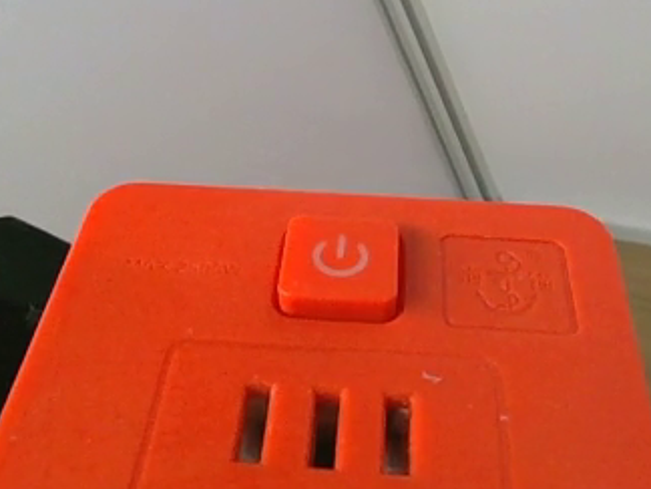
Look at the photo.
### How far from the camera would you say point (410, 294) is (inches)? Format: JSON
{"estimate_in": 3.1}

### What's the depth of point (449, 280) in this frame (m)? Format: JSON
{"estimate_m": 0.081}

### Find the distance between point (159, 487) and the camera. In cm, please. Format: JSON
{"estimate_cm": 6.2}

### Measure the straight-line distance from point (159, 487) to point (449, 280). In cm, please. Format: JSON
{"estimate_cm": 3.6}

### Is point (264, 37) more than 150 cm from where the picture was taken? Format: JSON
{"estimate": false}

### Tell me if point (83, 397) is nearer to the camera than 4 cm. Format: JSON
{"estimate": false}

